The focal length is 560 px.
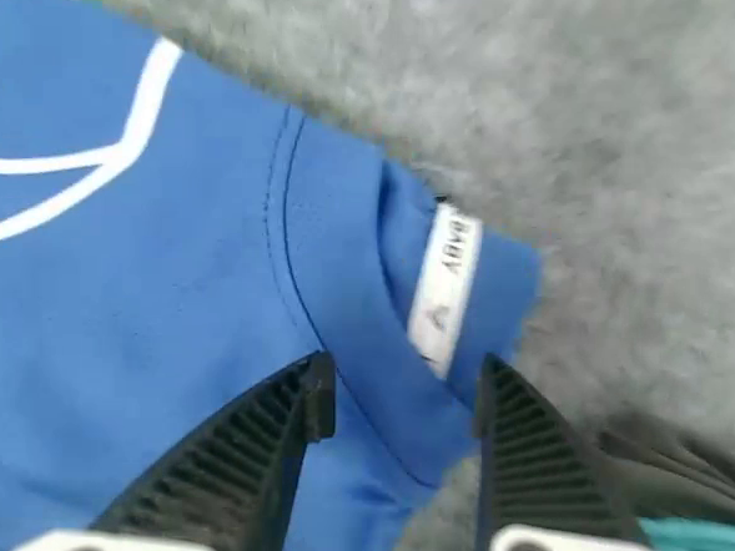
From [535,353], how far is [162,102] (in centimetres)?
11.9

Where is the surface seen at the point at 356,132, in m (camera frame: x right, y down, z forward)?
(-0.003, -0.038, 0.151)

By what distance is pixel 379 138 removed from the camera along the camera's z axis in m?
0.152

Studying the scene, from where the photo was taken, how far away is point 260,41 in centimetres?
14.5

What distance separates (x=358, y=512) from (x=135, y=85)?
0.116 m

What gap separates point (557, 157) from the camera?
0.159 m

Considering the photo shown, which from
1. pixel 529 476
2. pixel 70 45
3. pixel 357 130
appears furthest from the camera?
pixel 357 130

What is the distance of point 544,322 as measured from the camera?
16.3cm

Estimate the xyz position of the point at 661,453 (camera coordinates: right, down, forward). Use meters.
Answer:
(0.081, 0.049, 0.154)

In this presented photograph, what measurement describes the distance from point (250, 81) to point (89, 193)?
0.049 metres

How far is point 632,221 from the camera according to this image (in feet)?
0.537

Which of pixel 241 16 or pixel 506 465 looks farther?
pixel 241 16

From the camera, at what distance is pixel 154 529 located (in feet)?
0.259

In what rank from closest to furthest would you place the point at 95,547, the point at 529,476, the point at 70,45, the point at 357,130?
the point at 95,547
the point at 529,476
the point at 70,45
the point at 357,130

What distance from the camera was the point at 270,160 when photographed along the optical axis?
0.130 meters

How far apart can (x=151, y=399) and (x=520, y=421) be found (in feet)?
0.272

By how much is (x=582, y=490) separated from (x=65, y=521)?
4.59 inches

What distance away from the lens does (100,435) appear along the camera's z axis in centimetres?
13.1

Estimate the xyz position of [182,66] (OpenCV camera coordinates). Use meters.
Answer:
(-0.042, -0.047, 0.129)

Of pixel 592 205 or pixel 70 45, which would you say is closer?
pixel 70 45

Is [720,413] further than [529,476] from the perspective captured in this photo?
Yes

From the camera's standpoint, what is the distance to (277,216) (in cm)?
13.1

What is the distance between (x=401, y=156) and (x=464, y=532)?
11.0cm
